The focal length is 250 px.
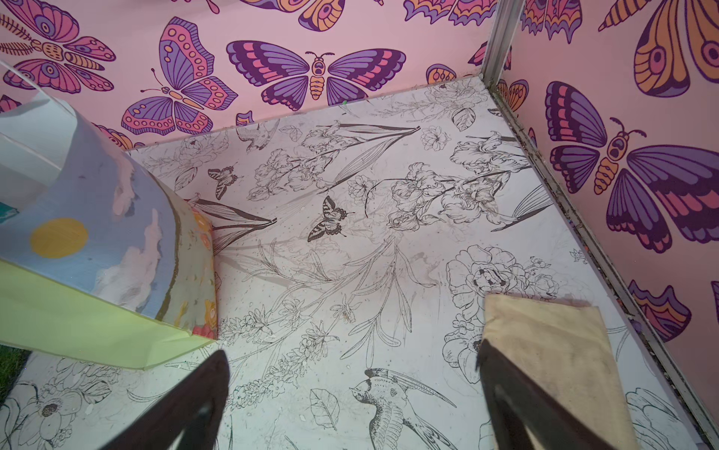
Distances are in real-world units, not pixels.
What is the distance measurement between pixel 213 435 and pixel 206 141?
0.656 metres

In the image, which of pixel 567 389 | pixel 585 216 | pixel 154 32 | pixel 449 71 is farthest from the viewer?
pixel 449 71

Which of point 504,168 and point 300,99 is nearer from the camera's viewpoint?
point 504,168

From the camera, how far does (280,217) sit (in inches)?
18.25

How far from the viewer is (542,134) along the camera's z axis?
483mm

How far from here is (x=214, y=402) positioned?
0.086 m

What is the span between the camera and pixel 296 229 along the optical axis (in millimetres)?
445

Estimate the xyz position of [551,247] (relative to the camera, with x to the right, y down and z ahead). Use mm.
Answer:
(285, 36, 363)

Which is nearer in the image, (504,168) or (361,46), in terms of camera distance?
(504,168)

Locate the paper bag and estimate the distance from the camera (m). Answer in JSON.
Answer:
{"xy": [78, 311], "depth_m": 0.230}

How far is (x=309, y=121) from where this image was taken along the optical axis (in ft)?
1.925

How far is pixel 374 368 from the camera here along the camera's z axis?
323mm

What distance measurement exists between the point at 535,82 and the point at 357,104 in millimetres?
355

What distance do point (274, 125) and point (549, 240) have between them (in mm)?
577

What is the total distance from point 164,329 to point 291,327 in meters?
0.151

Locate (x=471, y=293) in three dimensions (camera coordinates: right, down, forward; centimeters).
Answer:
(16.4, 9.4, 35.1)

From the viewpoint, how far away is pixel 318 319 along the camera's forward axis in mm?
364

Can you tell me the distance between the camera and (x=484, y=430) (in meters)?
0.278
